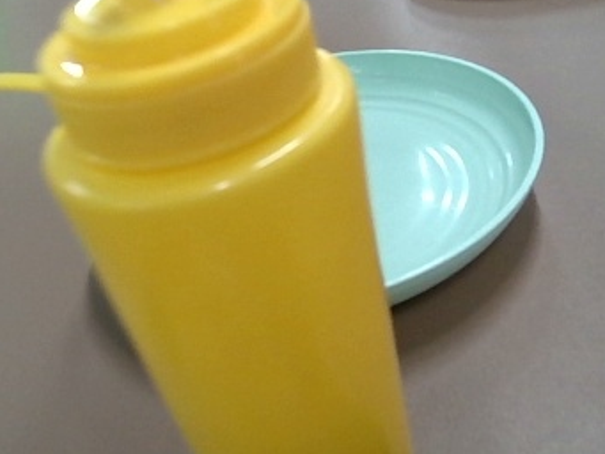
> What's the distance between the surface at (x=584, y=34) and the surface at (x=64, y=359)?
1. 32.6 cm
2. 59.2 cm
1.
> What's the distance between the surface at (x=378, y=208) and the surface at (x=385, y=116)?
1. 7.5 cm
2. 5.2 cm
1.
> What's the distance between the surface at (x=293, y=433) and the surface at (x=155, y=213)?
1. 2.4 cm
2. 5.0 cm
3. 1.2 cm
2.
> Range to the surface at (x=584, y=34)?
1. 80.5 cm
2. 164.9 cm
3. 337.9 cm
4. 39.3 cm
4.
